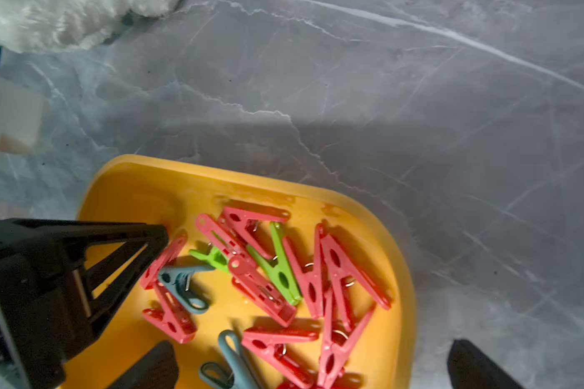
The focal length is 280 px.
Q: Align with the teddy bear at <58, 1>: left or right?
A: Easy: left.
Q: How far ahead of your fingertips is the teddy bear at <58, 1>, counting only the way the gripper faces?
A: 0.191 meters.
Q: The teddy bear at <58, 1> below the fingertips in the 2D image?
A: No.
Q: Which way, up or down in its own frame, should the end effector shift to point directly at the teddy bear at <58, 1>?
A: Move up.
